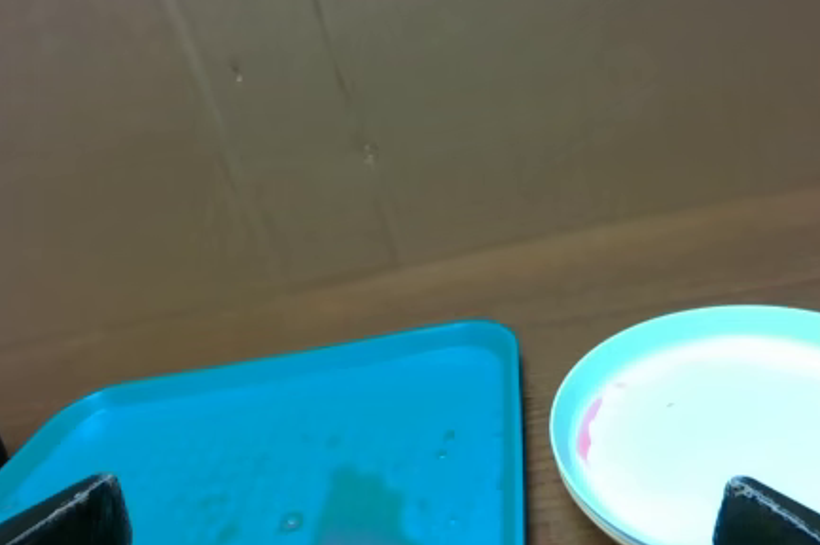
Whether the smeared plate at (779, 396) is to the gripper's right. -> Yes.
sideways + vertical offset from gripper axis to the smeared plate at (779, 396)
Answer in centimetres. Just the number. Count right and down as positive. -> (19.3, 12.1)
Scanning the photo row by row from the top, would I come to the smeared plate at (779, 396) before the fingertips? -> Yes.
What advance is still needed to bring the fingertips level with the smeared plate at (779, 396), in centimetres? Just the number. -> 20.3
